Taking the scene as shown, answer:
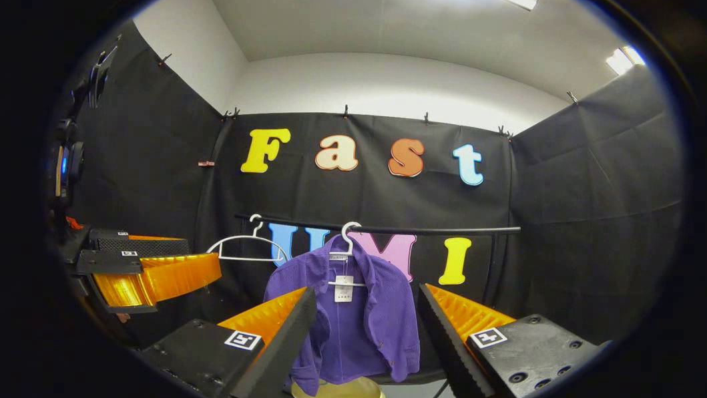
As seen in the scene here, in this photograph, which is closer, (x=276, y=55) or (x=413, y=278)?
(x=413, y=278)

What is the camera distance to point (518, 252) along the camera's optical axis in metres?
0.898

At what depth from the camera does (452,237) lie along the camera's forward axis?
1.003 m

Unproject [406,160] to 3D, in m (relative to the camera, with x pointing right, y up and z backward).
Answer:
(0.283, 0.233, -1.107)

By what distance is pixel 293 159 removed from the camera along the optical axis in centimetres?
110.1

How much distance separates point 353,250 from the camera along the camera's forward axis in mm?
535

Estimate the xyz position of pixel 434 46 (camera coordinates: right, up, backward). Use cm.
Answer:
(81.8, 178.1, -154.7)

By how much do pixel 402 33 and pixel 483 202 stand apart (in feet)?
6.247

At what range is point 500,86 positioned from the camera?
167.0cm

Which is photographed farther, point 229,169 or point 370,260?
point 229,169

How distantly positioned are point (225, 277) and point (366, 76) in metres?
2.063

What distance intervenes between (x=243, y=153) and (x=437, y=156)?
111.9 cm

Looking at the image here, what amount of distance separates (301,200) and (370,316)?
0.730 meters

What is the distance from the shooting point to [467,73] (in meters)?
1.699

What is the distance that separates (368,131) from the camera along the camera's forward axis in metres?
1.158

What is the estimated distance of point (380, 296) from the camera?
0.512 metres

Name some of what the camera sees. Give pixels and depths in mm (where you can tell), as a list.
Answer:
- bare hanger [245,248]
- white hanger [347,239]
- black rail [443,231]: 434 mm

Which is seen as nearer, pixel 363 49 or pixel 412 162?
pixel 412 162
